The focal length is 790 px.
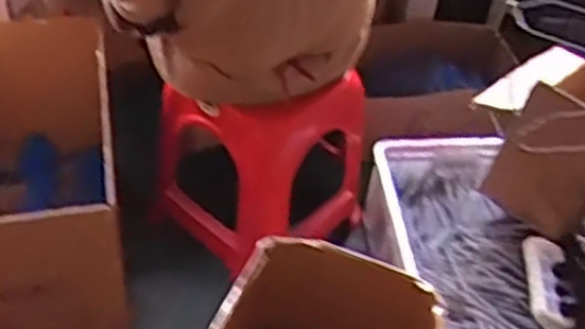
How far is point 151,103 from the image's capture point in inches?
72.87

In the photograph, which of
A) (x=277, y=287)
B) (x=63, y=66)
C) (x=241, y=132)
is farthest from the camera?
(x=63, y=66)

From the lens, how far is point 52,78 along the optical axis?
5.976ft

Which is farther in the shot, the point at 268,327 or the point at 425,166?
the point at 425,166

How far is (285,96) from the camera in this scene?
1.547m

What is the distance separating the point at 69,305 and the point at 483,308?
81.2 centimetres

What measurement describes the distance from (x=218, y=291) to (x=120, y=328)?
0.704 ft

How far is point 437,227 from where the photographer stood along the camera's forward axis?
1805 millimetres

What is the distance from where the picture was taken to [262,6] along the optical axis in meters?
1.303

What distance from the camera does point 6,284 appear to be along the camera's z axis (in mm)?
1505

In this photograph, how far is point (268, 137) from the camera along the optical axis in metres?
1.646

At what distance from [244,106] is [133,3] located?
33.8 centimetres

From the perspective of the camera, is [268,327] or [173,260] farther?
[173,260]

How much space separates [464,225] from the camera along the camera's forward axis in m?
1.694

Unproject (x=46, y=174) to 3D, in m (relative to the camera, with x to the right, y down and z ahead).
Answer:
(-0.580, 0.024, 1.855)

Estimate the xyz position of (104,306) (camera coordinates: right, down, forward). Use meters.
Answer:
(-0.380, 0.286, 1.601)

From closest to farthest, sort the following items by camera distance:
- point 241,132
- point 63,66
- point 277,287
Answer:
point 277,287 < point 241,132 < point 63,66

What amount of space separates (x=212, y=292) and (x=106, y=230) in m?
0.332

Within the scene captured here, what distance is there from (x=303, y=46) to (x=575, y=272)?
26.76 inches

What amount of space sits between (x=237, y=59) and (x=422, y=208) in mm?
642

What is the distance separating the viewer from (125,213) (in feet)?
5.416

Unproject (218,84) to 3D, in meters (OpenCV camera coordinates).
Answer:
(-0.141, -0.152, 1.498)

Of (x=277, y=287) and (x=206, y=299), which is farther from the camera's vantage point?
(x=206, y=299)
